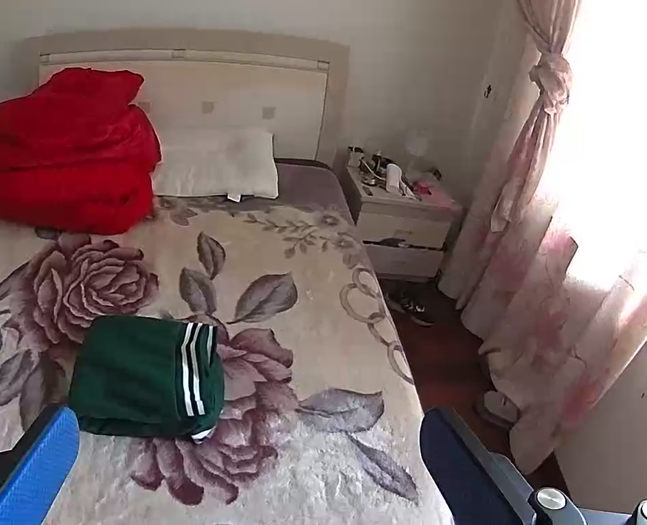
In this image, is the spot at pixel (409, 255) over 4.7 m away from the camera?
No
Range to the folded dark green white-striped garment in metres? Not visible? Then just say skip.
0.74
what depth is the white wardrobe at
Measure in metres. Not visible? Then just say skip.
skip
